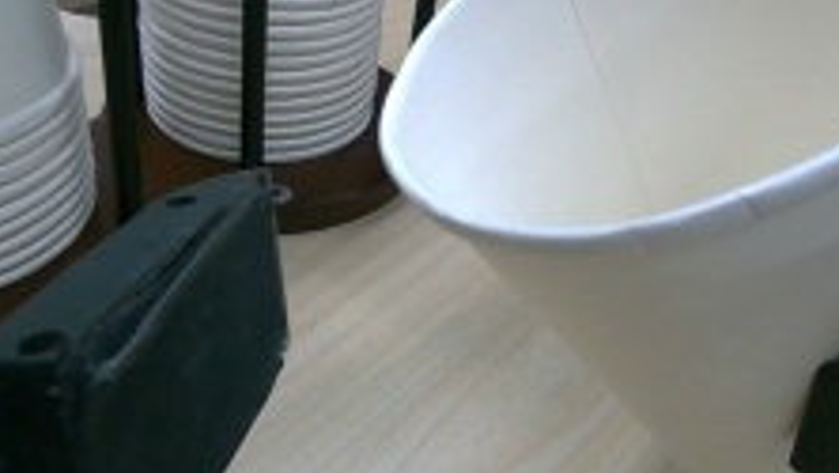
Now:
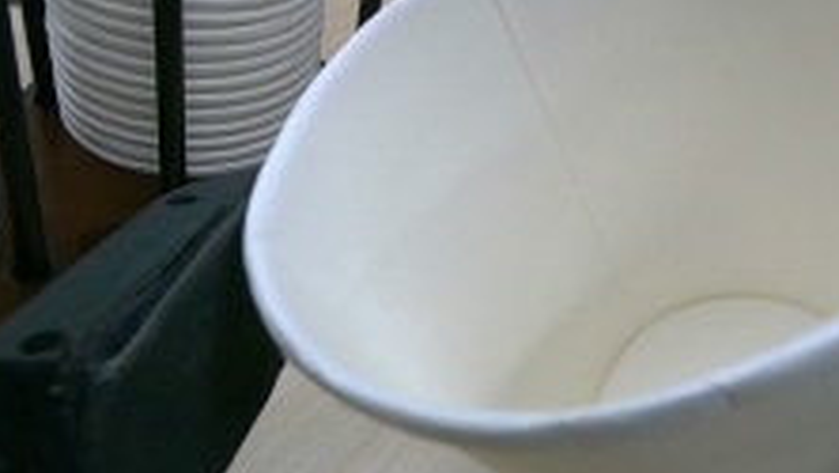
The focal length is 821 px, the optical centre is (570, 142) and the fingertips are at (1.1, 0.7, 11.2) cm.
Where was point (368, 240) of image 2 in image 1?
[464, 161]
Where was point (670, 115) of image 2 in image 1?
[706, 70]
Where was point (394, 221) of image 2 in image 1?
[481, 147]
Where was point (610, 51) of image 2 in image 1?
[655, 14]
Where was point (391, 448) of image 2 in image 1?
[450, 399]
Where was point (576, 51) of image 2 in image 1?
[627, 14]
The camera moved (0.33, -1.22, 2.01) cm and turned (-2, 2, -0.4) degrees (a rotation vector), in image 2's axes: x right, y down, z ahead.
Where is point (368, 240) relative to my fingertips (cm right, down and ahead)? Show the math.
Same point in image 1: (464, 161)
Lens distortion: small
With the camera's turn undone = (464, 161) rotated by (2, -2, 0.4) degrees = (435, 132)
Disparity in y = 132 - 240 = -108 px
Pixels from centre = 132 - 142 = -10 px
Depth = (focal length × move down - pixels from centre × move ahead) / disparity = (821 × (-1.22) - (-10) × 2.01) / (-108) = (-1001.62 - (-20.1)) / (-108) = -981.52 / (-108) = 9.1 cm
Right of the camera = (x - centre x) × depth / focal length = (368 - 570) × 9.1 / 821 = -2.2 cm
Down from the camera = (y - centre y) × depth / focal length = (240 - 142) × 9.1 / 821 = 1.1 cm
From the fingertips = (right, down, depth) - fingertips = (-2.2, 1.1, 9.1) - (1.1, 0.7, 11.2) = (-3.3, 0.4, -2.1) cm
Is that point where the fingertips would close? maybe
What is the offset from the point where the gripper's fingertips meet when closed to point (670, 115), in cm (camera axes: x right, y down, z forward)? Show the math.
Same point in image 1: (706, 70)
Lens distortion: small
With the camera's turn undone = (706, 70) rotated by (2, -2, 0.4) degrees = (678, 42)
Disparity in y = 42 - 115 = -73 px
Pixels from centre = 42 - 142 = -100 px
Depth = (focal length × move down - pixels from centre × move ahead) / disparity = (821 × (-1.22) - (-100) × 2.01) / (-73) = (-1001.62 - (-201)) / (-73) = -800.62 / (-73) = 11.0 cm
Right of the camera = (x - centre x) × depth / focal length = (670 - 570) × 11.0 / 821 = 1.3 cm
Down from the camera = (y - centre y) × depth / focal length = (115 - 142) × 11.0 / 821 = -0.4 cm
From the fingertips = (right, down, depth) - fingertips = (1.3, -0.4, 11.0) - (1.1, 0.7, 11.2) = (0.2, -1.1, -0.2) cm
Is that point where the fingertips would close? maybe
